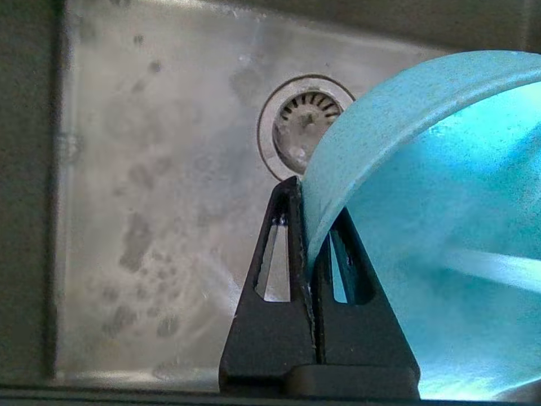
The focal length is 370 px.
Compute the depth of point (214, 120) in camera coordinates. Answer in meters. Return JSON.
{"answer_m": 0.357}
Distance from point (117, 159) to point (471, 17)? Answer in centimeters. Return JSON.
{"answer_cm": 34.5}
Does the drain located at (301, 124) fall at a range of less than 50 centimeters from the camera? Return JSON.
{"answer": true}
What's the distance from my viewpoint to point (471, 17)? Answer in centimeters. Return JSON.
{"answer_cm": 32.7}
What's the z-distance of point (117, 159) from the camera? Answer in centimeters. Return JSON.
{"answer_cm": 34.0}
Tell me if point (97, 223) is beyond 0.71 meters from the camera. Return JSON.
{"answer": false}
